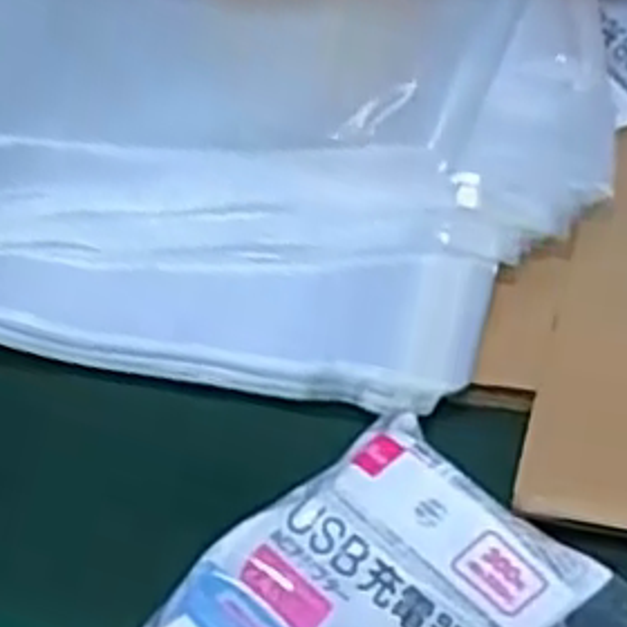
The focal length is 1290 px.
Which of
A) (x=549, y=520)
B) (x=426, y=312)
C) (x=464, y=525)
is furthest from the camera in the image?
(x=426, y=312)

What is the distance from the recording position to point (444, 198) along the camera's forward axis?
1.608 ft

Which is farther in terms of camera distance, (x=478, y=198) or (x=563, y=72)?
(x=563, y=72)

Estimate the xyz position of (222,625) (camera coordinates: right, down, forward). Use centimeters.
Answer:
(-2.6, 8.9, 36.4)

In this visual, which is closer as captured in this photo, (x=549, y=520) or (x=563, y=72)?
(x=549, y=520)

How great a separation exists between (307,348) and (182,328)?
0.047m

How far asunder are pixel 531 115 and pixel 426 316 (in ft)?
0.324

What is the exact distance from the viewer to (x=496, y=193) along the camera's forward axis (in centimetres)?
49.1

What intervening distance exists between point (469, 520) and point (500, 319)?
123 millimetres

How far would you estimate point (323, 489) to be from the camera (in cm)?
38.7

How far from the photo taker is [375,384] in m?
0.465

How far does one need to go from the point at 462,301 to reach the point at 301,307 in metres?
0.060

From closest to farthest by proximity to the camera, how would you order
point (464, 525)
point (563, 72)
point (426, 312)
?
point (464, 525) → point (426, 312) → point (563, 72)

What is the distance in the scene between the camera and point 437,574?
36.0 cm

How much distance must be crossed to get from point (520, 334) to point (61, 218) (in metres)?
0.182

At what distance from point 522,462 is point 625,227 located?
0.124 metres

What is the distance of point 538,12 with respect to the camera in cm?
55.6

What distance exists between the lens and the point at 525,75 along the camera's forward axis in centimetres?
52.8

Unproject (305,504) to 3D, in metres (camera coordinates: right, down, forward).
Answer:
(-0.002, 0.058, 0.386)

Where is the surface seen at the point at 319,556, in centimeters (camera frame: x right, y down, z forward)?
(0.2, 7.1, 37.4)

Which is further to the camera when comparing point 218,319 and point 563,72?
point 563,72

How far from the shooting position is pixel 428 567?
361 mm

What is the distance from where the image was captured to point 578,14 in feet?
1.856
